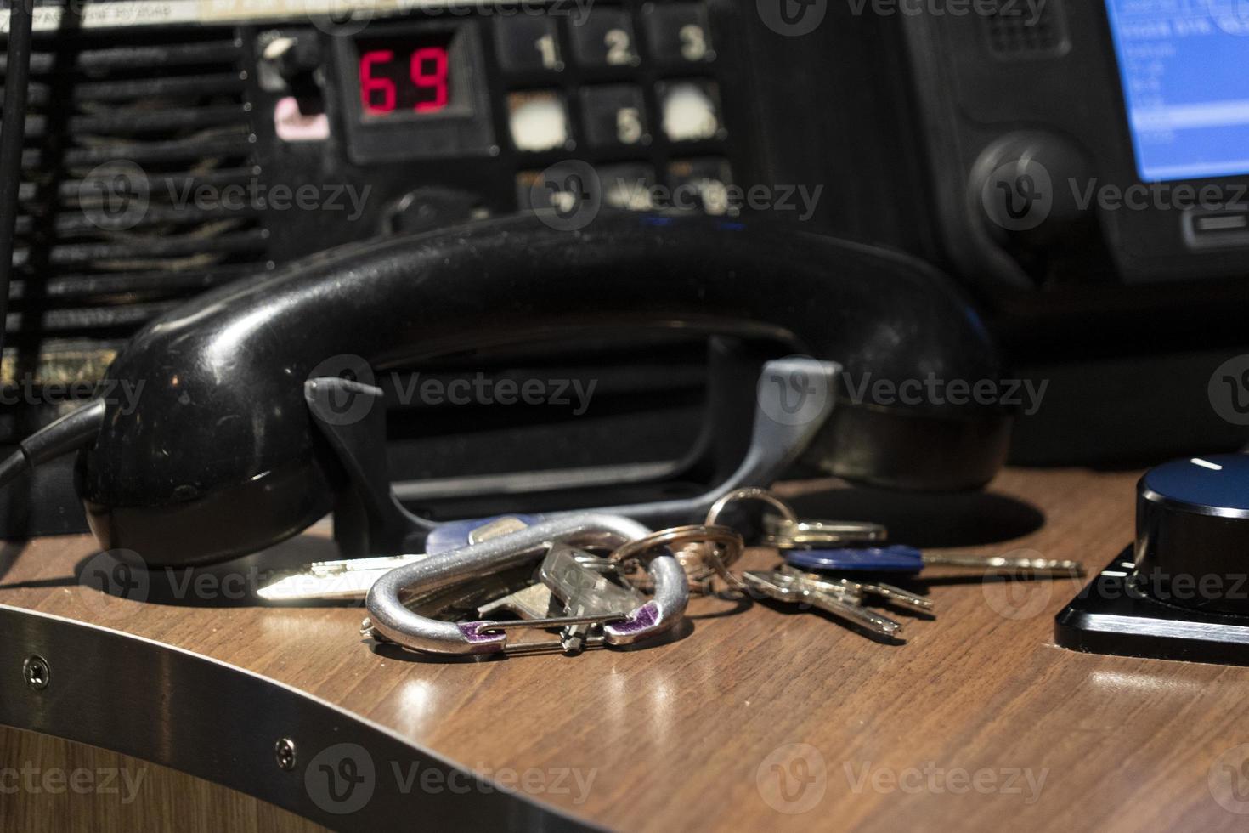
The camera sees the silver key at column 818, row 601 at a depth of 0.377 m.
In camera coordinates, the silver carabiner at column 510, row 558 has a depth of 0.374 m.
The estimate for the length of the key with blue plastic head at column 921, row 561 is 0.065 m.
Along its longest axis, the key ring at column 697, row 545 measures 0.027 m.
